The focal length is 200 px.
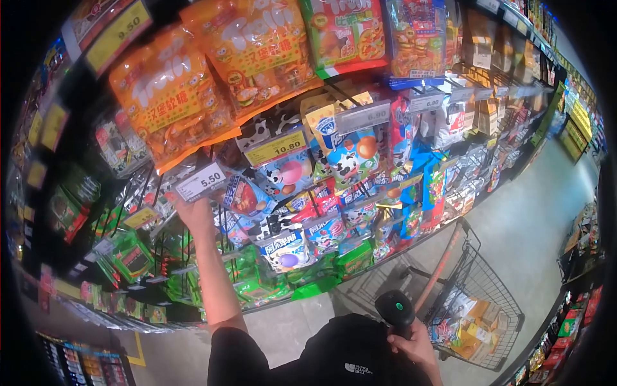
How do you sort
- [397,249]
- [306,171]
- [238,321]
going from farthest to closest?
[397,249], [306,171], [238,321]

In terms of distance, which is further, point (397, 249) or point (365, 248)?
point (397, 249)

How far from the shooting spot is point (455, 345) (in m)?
0.562

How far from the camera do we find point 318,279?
1102mm

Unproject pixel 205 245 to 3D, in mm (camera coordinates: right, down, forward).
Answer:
(-193, 75, 328)

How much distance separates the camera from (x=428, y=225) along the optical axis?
99.7 cm

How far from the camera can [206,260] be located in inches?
13.16

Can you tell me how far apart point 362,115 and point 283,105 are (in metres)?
0.232

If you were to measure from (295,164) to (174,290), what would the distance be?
972mm

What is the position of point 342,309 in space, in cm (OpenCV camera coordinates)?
(23.3, 73.7, 123.8)

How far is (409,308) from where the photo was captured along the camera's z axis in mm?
298

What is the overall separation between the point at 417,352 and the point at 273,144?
45.4 centimetres

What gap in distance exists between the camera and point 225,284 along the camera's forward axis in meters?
0.361

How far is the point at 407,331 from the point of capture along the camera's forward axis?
29.1 centimetres

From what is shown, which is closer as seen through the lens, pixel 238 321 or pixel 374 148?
pixel 238 321

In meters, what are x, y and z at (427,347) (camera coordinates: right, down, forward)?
(0.229, 0.276, 0.257)

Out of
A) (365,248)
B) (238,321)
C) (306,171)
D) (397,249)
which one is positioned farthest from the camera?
(397,249)

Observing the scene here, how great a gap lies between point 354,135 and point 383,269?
3.914 ft

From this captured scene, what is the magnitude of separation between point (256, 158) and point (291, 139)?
6.2 cm

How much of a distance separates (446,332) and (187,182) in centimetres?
111.5

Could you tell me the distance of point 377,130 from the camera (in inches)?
18.60

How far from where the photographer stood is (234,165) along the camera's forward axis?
0.513 meters
